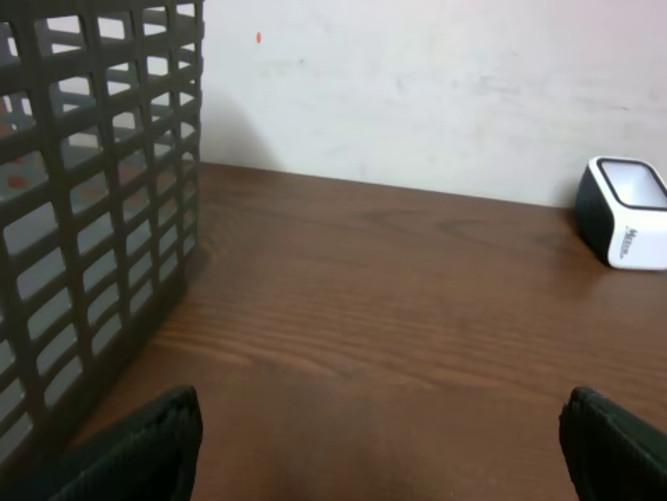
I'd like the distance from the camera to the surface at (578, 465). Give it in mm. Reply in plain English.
The camera is 83 millimeters from the surface at (578, 465).
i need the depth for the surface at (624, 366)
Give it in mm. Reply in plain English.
I'd say 335 millimeters.
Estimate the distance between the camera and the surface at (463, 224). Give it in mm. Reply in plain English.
That's 526 millimeters.
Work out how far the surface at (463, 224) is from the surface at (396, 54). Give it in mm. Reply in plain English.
Straight line: 216 millimeters.
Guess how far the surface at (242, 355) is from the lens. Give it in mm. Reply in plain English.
333 millimeters from the camera.
